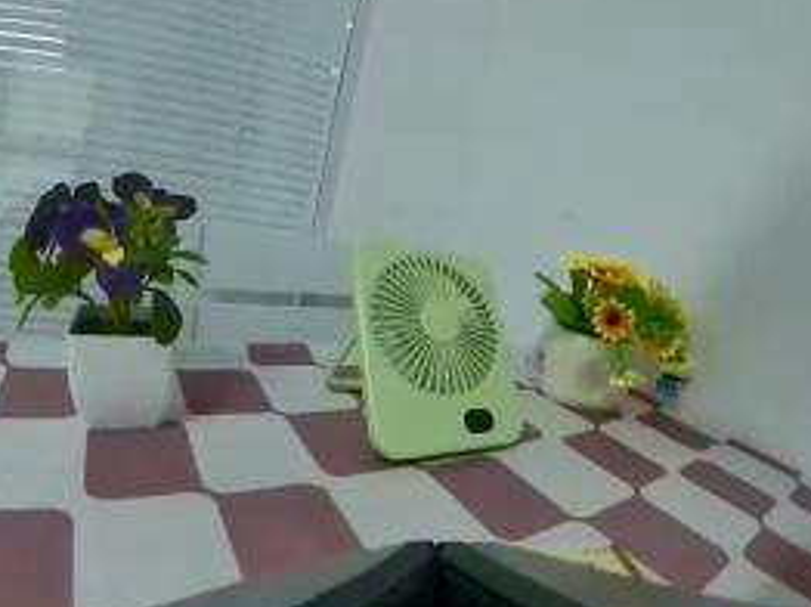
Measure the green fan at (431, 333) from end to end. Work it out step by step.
True size ≈ 16.1 cm
Endpoints: (420, 249), (448, 455)
Size in the image = √((448 - 420)² + (455 - 249)²) = 208 px
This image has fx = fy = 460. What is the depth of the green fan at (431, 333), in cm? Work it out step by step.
Distance from the camera = focal length × true size / size in the image = 460 × 16.1 / 208 = 35.6 cm
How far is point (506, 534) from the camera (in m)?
0.255
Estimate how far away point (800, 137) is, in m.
0.415
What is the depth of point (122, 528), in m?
0.190
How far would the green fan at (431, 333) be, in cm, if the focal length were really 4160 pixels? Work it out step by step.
Distance from the camera = focal length × true size / size in the image = 4160 × 16.1 / 208 = 322.0 cm
